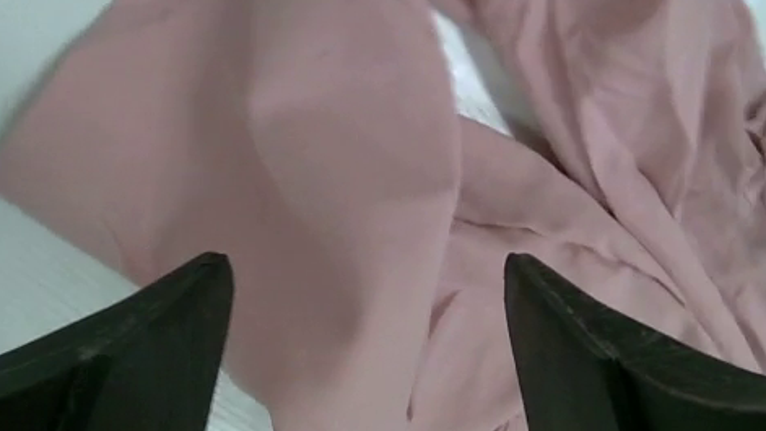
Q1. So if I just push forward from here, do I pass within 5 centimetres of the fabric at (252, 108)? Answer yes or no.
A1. No.

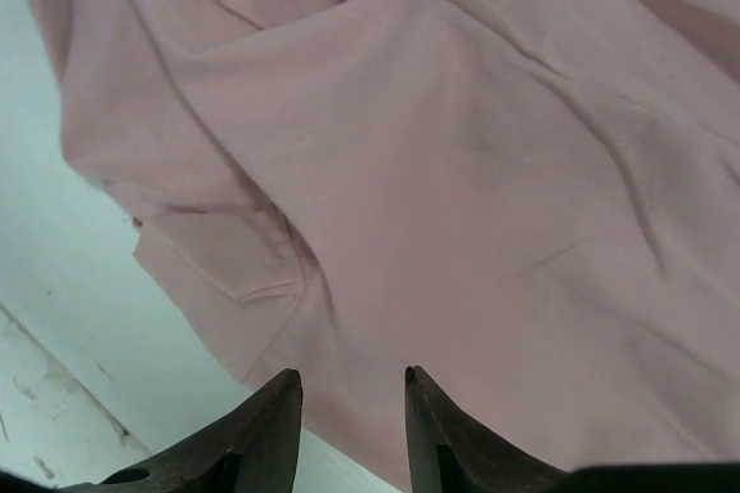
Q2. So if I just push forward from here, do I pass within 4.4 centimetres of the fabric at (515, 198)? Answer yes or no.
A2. No.

